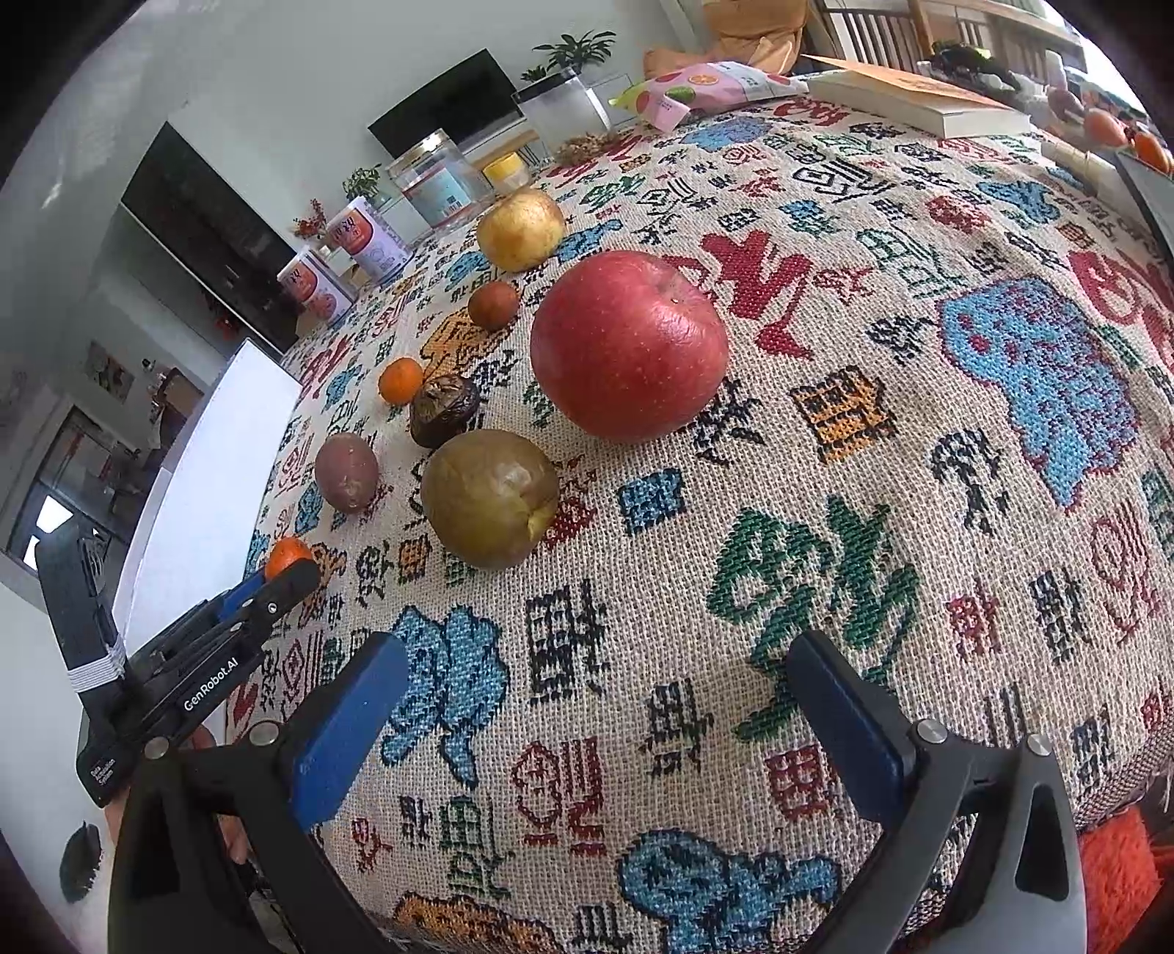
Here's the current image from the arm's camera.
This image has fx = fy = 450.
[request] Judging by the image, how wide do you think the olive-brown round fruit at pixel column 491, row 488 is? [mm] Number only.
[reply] 47
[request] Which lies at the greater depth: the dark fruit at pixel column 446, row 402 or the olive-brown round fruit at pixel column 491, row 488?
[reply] dark fruit
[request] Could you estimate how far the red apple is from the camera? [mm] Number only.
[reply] 124
